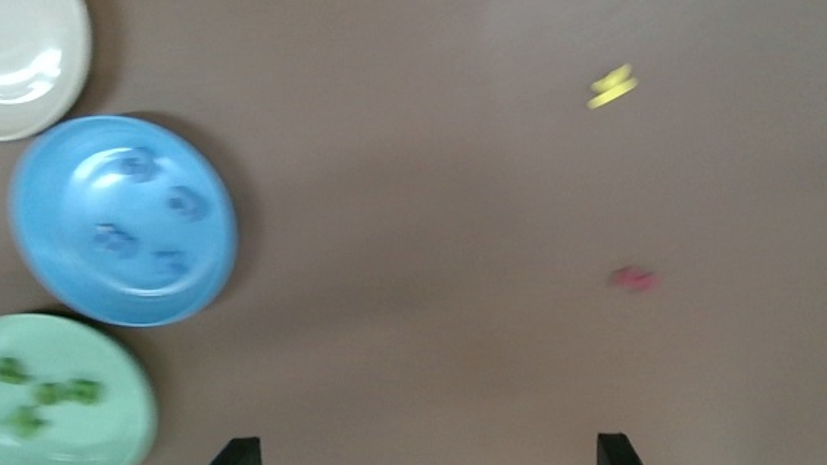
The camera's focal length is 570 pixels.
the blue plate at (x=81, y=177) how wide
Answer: 0.204 metres
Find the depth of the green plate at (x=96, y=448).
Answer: 0.592 metres
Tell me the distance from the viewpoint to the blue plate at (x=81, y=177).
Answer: 0.524 metres
